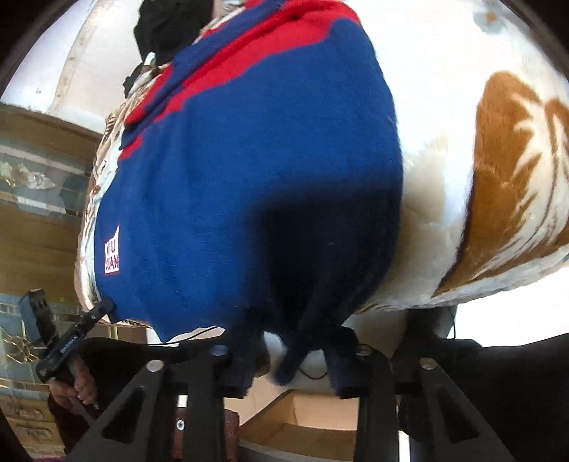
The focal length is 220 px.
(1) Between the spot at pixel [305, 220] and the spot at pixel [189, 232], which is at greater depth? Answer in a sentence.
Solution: Between the spot at pixel [305, 220] and the spot at pixel [189, 232], the more distant from the lens is the spot at pixel [189, 232].
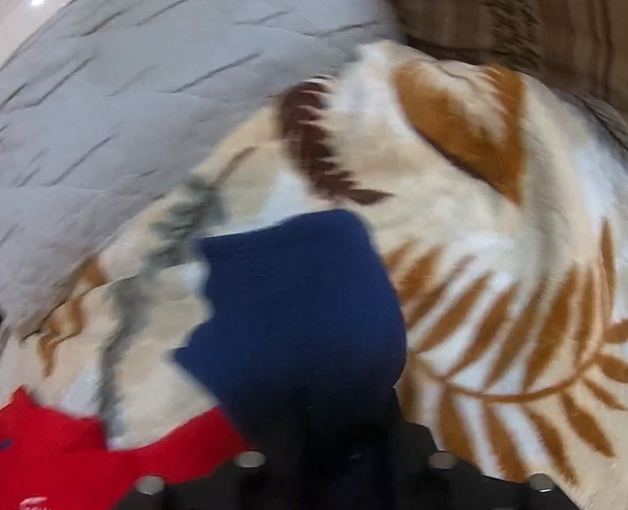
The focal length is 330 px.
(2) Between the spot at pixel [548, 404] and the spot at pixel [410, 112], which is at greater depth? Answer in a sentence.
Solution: Between the spot at pixel [548, 404] and the spot at pixel [410, 112], the more distant from the lens is the spot at pixel [410, 112].
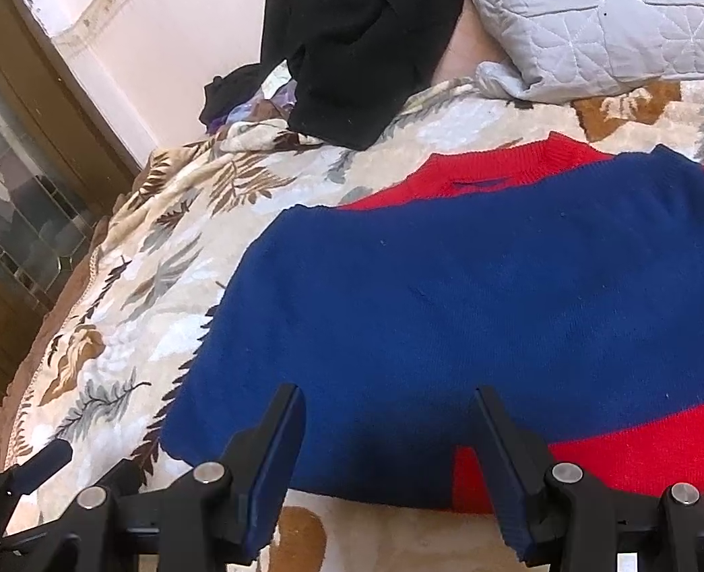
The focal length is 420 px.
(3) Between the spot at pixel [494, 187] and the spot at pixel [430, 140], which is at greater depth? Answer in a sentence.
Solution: Between the spot at pixel [494, 187] and the spot at pixel [430, 140], the more distant from the lens is the spot at pixel [430, 140].
